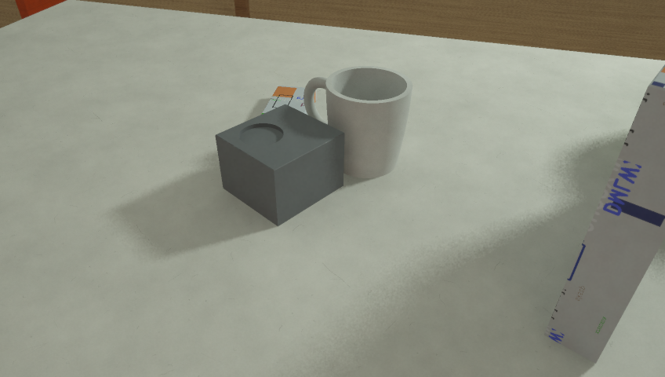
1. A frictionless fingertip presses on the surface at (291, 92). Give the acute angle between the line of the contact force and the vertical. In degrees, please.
0°.
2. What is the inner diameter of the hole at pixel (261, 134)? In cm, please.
4 centimeters.
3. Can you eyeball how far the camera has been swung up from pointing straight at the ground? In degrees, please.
53°.
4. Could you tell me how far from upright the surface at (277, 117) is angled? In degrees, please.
90°.
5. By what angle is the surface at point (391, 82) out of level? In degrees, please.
89°.
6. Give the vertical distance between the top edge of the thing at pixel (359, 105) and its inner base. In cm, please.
7 centimeters.
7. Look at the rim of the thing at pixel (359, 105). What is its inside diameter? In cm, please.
6 centimeters.
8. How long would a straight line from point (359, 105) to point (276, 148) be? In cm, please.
7 centimeters.
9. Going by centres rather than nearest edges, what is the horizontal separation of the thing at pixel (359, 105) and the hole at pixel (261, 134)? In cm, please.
10 centimeters.
